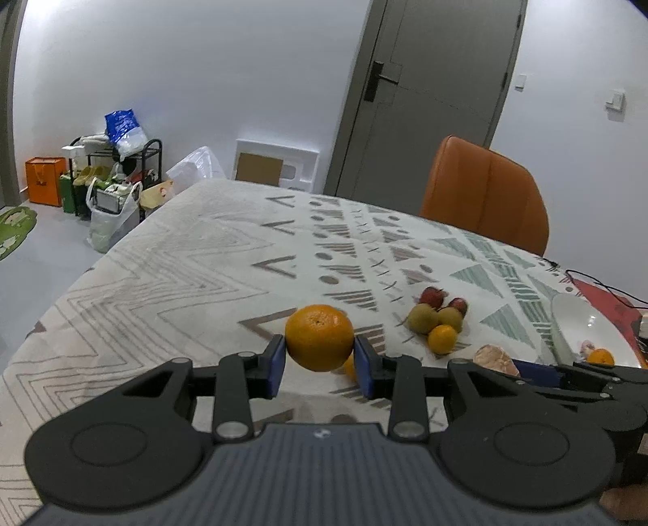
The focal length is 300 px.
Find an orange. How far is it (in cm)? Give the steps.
Location: (318, 331)
Edge pixels: (286, 338), (353, 338)
Size in the image = 353 − 286 = 67 px
Real size ≈ 3.3 cm
Depth = focal length × real size / size in the image = 300 × 3.3 / 67 = 14.8 cm
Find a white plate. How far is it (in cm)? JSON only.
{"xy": [572, 322], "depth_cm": 30.5}
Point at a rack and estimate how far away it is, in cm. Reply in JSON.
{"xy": [154, 147], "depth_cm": 147.8}
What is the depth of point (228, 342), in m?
0.199
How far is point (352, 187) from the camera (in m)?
1.686
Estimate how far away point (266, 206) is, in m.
0.402
